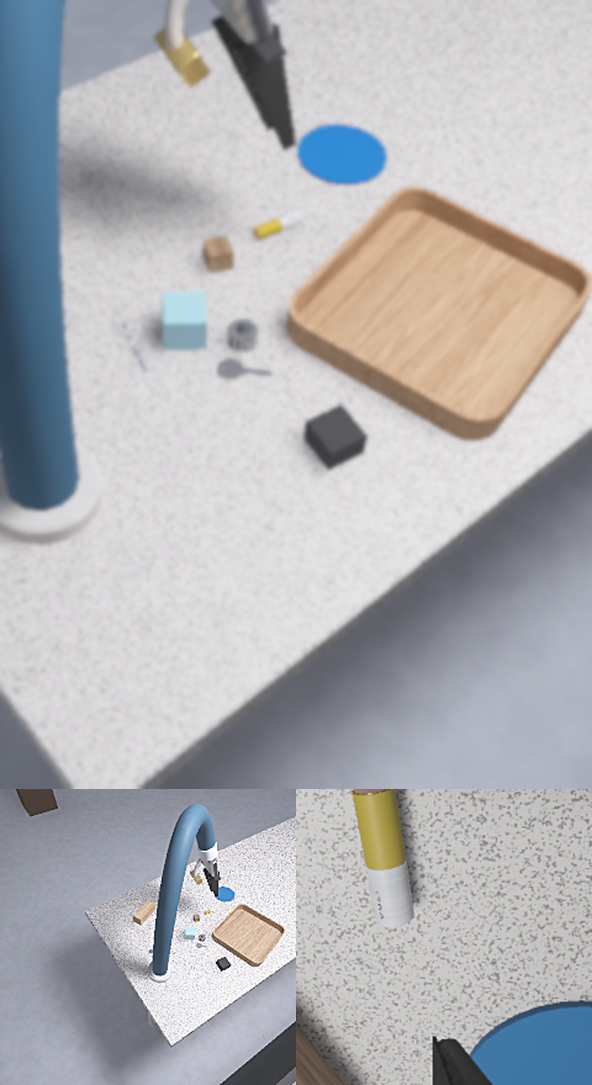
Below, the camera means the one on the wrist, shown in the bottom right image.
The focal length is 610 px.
Q1. Of the battery at <384, 852> and the coaster at <588, 1078>, which is a longer way from the camera?
(A) the battery
(B) the coaster
A1. (B) the coaster

Q2. Of the spot at pixel <424, 824> and the spot at pixel <494, 1071>, which is a longer way from the camera?
(A) the spot at pixel <494, 1071>
(B) the spot at pixel <424, 824>
A2. (A) the spot at pixel <494, 1071>

Q3. Of the spot at pixel <517, 822> and the spot at pixel <545, 1072>, which is a longer way from the camera?
(A) the spot at pixel <517, 822>
(B) the spot at pixel <545, 1072>
A3. (B) the spot at pixel <545, 1072>

Q4. How far does the battery at <384, 852> sit from the coaster at <588, 1078>?
(A) 13.7 centimetres
(B) 7.2 centimetres
A4. (A) 13.7 centimetres

Q5. Work out how far the spot at pixel <588, 1016> is from the camera's viewpoint.
(A) 53.9 centimetres
(B) 25.3 centimetres
(C) 11.9 centimetres
(D) 114.8 centimetres
A5. (B) 25.3 centimetres

Q6. Along the viewing direction, how far away is the spot at pixel <500, 1036>?
(A) 16.5 centimetres
(B) 25.8 centimetres
A6. (B) 25.8 centimetres

Q7. How much distance separates the camera from the spot at pixel <460, 998>?
(A) 25.2 centimetres
(B) 51.6 centimetres
A7. (A) 25.2 centimetres

